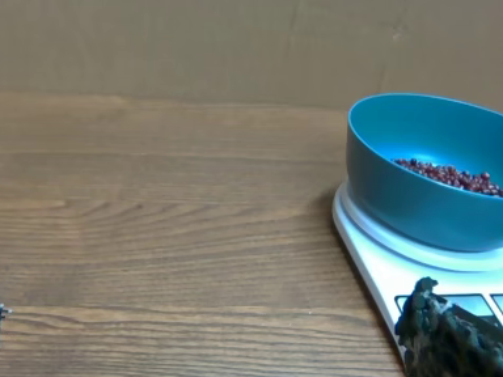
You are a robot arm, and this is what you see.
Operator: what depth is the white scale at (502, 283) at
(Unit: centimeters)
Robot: approx. 30.9 centimetres
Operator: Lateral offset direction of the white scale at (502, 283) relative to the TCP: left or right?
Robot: right
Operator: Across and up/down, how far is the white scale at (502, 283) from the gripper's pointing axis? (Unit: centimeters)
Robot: right 21.8 centimetres / down 14.5 centimetres
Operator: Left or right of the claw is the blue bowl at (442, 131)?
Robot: right
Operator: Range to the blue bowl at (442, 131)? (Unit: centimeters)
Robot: approx. 40.5 centimetres
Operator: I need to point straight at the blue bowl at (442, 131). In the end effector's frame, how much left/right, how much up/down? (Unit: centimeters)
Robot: right 22.6 centimetres / down 8.2 centimetres
